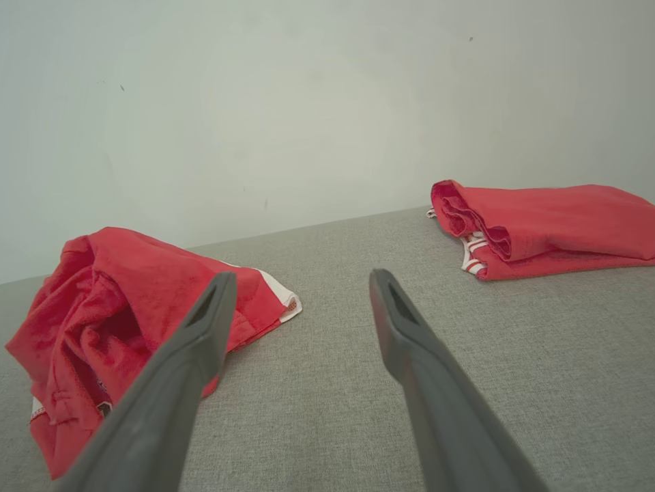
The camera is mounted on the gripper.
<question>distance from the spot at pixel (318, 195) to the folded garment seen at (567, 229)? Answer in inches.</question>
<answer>16.5</answer>
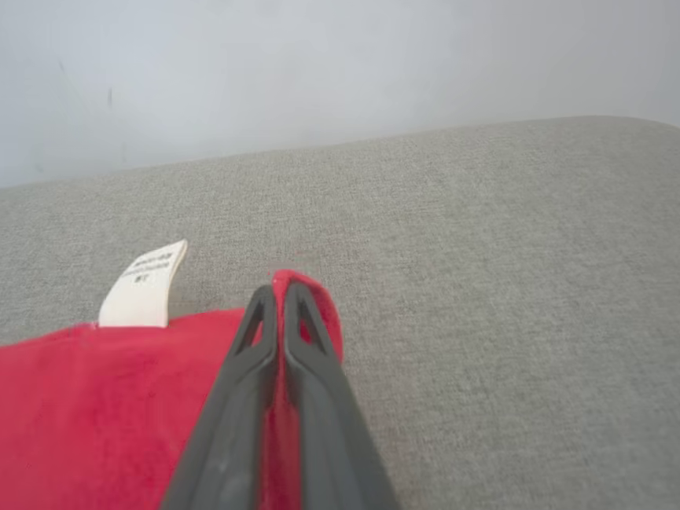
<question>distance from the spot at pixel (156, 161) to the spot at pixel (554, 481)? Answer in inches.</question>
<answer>17.2</answer>
